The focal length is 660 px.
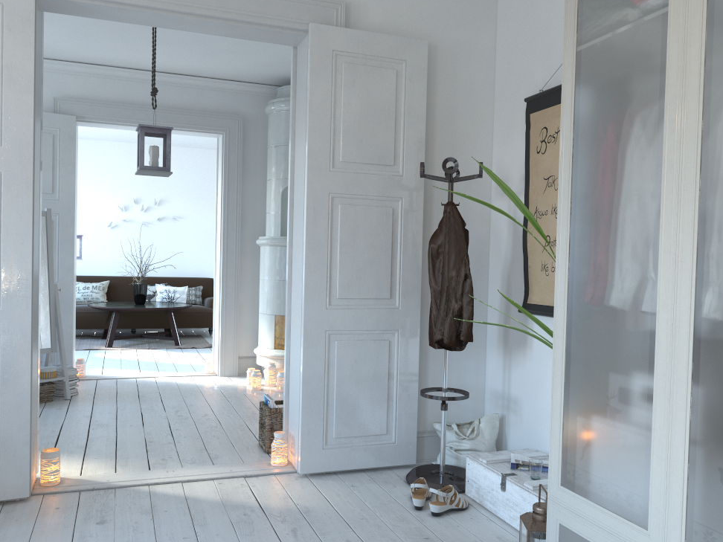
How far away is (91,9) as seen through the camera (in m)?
3.18

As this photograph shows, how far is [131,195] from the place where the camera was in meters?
9.78

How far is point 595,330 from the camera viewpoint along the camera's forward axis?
440cm

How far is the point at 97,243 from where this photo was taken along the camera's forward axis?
964 centimetres

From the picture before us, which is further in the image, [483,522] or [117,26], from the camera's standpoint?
[117,26]

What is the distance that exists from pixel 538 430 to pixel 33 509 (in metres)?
2.42

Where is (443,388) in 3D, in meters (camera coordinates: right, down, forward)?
(0.43, 0.61, 3.41)

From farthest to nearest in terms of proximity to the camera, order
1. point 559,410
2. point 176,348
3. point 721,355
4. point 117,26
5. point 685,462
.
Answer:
point 176,348, point 117,26, point 721,355, point 559,410, point 685,462

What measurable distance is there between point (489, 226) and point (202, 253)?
23.2 ft

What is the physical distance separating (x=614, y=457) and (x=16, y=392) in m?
3.29

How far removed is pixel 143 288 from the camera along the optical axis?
858 centimetres

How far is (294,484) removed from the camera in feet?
10.9

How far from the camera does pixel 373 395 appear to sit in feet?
11.6

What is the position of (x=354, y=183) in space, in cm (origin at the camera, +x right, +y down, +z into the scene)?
(-4, -46, 348)

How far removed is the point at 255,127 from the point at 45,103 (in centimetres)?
186

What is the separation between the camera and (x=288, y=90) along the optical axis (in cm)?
609

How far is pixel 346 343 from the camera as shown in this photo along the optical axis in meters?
3.49

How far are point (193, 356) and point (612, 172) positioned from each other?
504 centimetres

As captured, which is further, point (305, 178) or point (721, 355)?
point (721, 355)

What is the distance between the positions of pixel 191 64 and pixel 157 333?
4.32 meters

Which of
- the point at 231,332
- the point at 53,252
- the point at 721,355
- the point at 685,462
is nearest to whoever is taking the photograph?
the point at 685,462

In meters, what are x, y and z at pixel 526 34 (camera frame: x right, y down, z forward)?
(0.89, -1.27, 3.57)

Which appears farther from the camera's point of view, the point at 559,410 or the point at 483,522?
the point at 483,522
